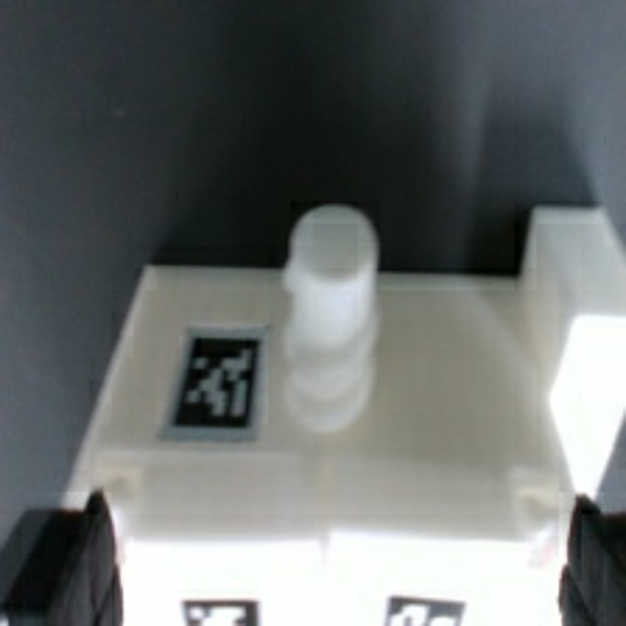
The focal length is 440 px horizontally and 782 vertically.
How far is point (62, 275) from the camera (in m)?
0.147
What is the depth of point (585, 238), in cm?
12.6
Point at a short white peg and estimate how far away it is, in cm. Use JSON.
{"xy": [331, 280], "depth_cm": 9.9}
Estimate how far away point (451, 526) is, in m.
0.098
